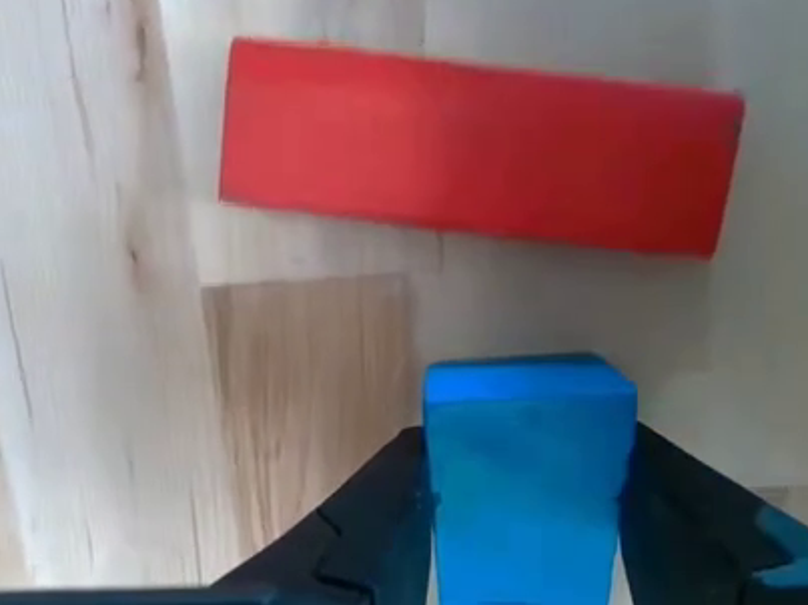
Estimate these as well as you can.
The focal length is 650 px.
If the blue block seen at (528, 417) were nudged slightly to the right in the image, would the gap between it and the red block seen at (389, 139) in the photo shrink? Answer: No
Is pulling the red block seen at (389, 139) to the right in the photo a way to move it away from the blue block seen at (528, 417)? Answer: No
